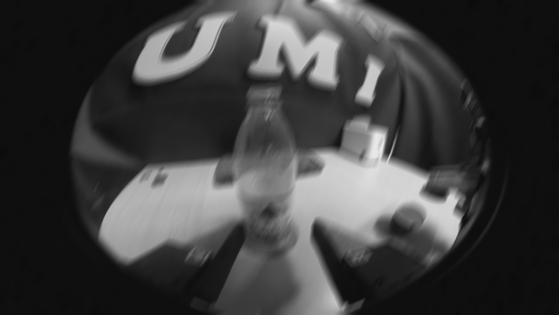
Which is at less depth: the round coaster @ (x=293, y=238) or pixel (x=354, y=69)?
The round coaster @ (x=293, y=238).
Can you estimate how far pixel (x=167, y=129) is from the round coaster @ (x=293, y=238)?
50 centimetres.
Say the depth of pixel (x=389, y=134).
61 centimetres.
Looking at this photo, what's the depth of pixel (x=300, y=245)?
18 centimetres.
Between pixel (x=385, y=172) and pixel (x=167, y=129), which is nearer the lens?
Pixel (x=167, y=129).
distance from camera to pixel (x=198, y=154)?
44 centimetres.
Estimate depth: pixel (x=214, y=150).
46 centimetres.
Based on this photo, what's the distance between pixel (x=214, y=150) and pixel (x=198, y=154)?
7 centimetres.
